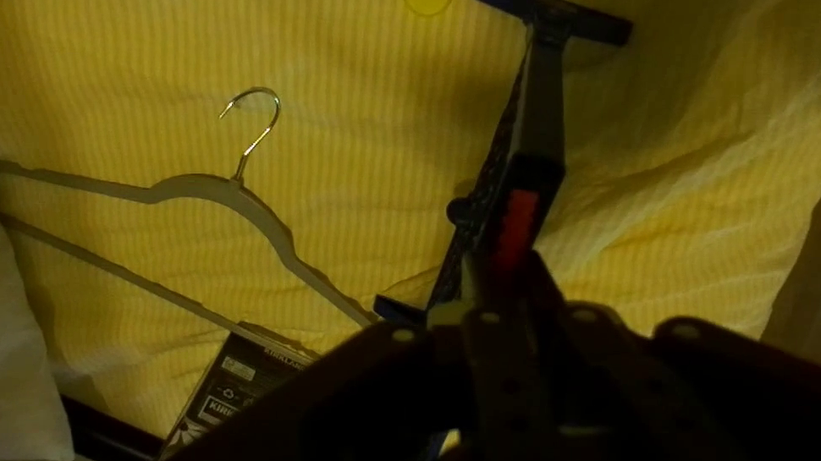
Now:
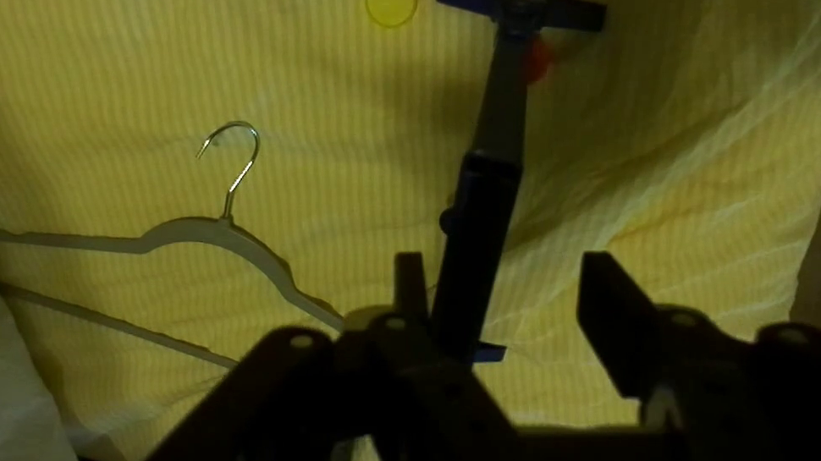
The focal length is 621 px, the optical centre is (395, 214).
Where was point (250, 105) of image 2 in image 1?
[276, 72]
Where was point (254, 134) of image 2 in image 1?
[276, 101]
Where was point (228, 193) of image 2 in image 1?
[243, 156]
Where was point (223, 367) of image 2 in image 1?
[214, 324]
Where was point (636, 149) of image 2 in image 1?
[641, 164]
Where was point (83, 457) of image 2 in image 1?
[64, 394]
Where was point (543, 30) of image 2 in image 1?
[570, 39]
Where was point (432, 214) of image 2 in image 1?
[439, 201]
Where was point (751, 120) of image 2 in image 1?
[753, 151]
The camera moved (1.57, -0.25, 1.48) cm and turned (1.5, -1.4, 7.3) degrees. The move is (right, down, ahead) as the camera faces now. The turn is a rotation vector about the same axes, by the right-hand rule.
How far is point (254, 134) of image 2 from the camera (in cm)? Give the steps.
In image 1: (276, 101)
Lens distortion: small
Corrected for the turn = (276, 101) rotated by (-1.5, 1.4, -7.3) degrees = (280, 133)
Shift in x = 280 - 254 = 26 px
Pixels from centre = 280 - 395 = -115 px
Depth = (focal length · move right - pixels from centre · move ahead) / shift = (621 · 1.57 - (-115) · 1.48) / 26 = (974.97 - (-170.2)) / 26 = 1145.17 / 26 = 44.0 cm
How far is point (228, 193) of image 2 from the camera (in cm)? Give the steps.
In image 1: (243, 156)
Lens distortion: small
Corrected for the turn = (243, 156) rotated by (-1.5, 1.4, -7.3) degrees = (254, 191)
Shift in x = 254 - 228 = 26 px
Pixels from centre = 254 - 395 = -141 px
Depth = (focal length · move right - pixels from centre · move ahead) / shift = (621 · 1.57 - (-141) · 1.48) / 26 = (974.97 - (-208.68)) / 26 = 1183.65 / 26 = 45.5 cm
